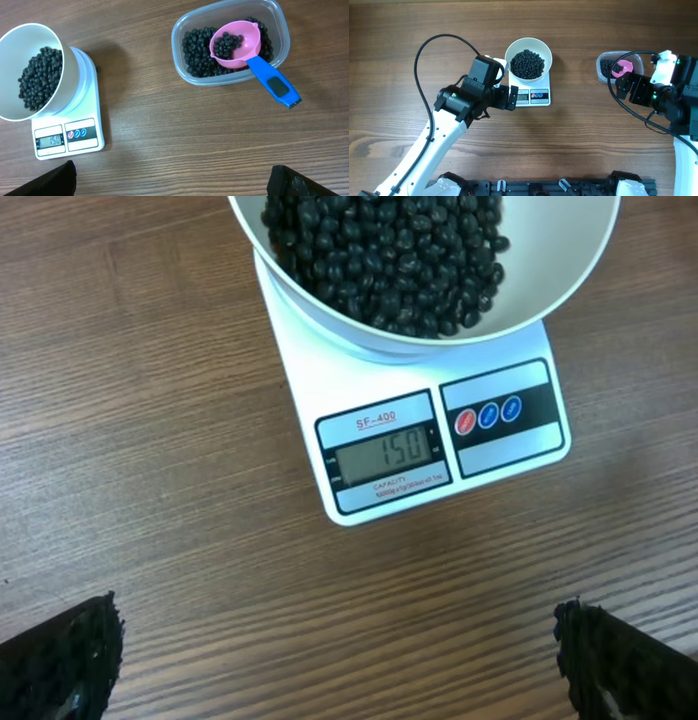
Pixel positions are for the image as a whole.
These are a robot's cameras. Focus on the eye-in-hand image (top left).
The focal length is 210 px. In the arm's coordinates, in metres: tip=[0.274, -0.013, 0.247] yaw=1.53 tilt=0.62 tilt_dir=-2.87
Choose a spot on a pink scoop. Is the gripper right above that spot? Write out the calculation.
Pink scoop: at (236, 44)
Where the gripper would land: (209, 144)
Gap right in the image: about 0.047 m
Gap up in the image: about 0.161 m
Image right, in the arm's axes = (cos(yaw), sin(yaw)) = (cos(1.53), sin(1.53)) = (0.041, 0.999)
Image up, in the arm's axes = (-sin(yaw), cos(yaw)) = (-0.999, 0.041)
Move = gap right * image right + gap up * image up = 0.047 * (0.041, 0.999) + 0.161 * (-0.999, 0.041) = (-0.159, 0.054) m
New position = tip + move = (0.274, -0.013) + (-0.159, 0.054) = (0.115, 0.041) m
Length of the move = sqrt((-0.159)^2 + 0.054^2) = 0.168 m
Lined up (within 0.02 m)? 0.168 >= 0.02, so no
